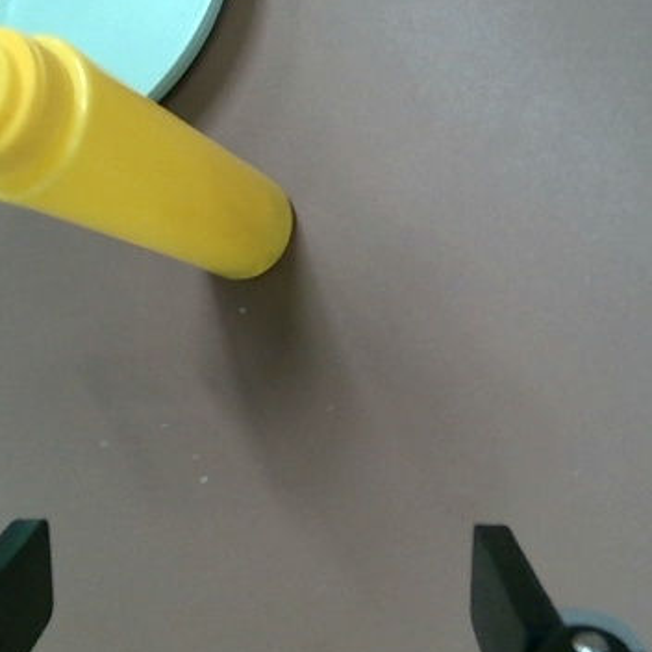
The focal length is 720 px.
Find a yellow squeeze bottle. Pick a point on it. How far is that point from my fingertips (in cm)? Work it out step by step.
Where the fingertips would meet: pixel (268, 540), depth ≈ 16.4 cm
Yellow squeeze bottle: pixel (49, 136), depth ≈ 18.2 cm
Ahead = object depth − fingertip depth = 18.2 − 16.4 = 1.8 cm
Right of the fingertips ≈ -5.7 cm
Down from the fingertips ≈ -9.6 cm
Distance = √(ahead² + right² + down²) = √(1.8² + (-5.7)² + (-9.6)²) = 11.3 cm
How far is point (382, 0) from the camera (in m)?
0.31
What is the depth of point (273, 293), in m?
0.30
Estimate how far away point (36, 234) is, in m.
0.37
